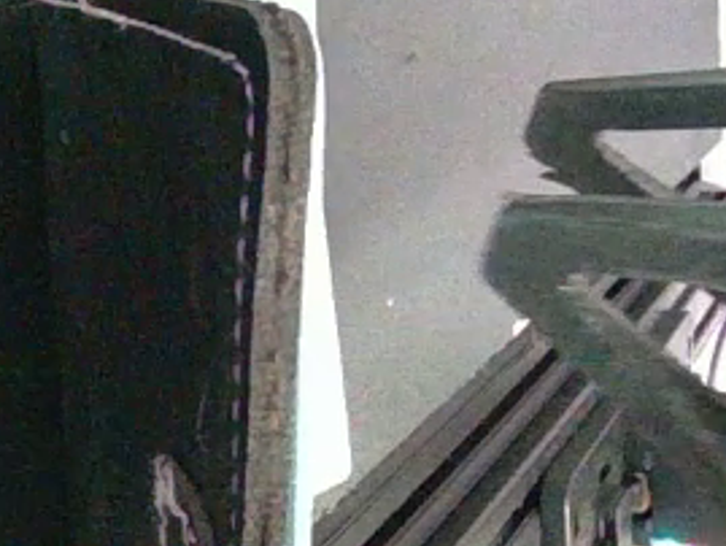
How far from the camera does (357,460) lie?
0.809 feet

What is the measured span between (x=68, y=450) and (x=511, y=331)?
0.20 metres

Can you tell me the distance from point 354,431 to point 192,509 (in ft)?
0.52

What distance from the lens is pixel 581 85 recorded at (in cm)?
22.3

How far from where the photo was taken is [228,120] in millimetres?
71

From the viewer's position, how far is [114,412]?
0.12 m

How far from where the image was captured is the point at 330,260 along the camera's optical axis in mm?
231

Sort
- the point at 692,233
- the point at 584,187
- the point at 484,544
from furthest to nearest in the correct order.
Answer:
1. the point at 484,544
2. the point at 584,187
3. the point at 692,233

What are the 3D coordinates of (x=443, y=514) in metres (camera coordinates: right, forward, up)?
(0.022, 0.298, -0.067)

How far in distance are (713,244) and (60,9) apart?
0.10m

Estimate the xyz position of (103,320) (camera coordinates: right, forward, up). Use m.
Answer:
(-0.029, 0.118, -0.005)

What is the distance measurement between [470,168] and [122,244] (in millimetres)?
202

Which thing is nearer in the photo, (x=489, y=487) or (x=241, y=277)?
(x=241, y=277)

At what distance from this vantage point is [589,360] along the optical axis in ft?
0.59

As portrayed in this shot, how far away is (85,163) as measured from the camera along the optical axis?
118 millimetres

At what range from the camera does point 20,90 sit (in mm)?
148

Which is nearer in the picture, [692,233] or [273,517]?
[273,517]

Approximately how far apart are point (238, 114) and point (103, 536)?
8.4 centimetres

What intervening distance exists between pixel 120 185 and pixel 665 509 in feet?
1.22

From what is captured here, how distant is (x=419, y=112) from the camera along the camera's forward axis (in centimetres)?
26.8

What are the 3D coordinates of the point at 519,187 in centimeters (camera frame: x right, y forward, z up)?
(4.7, 33.4, 2.6)

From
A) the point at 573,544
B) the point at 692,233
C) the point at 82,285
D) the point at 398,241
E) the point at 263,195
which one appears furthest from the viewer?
the point at 573,544

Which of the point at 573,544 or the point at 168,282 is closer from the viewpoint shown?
the point at 168,282
